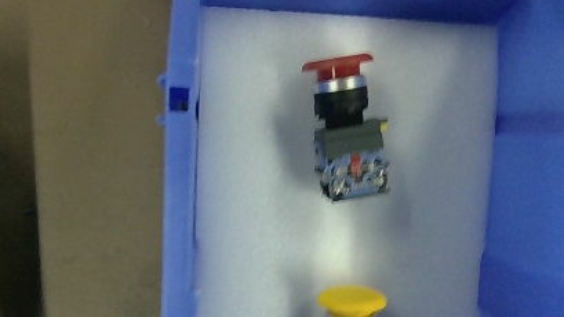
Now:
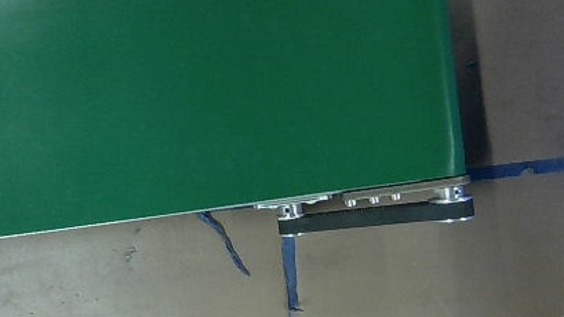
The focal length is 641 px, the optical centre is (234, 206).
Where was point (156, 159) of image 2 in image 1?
out of view
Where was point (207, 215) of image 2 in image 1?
out of view
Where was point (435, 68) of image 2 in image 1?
out of view
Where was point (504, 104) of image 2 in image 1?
[63, 260]
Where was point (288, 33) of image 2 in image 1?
out of view
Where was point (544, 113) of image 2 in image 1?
[108, 275]
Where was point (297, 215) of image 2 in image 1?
out of view
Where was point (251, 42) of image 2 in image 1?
out of view
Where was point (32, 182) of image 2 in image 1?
out of view
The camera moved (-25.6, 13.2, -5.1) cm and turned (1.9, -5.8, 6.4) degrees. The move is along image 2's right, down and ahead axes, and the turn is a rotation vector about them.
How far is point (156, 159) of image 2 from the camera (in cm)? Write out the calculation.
Match in image 1: out of view, so can't triangulate
Depth ≈ 40.4 cm
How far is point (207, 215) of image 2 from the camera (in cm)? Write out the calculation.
Match in image 1: out of view, so can't triangulate
Depth ≈ 47.8 cm
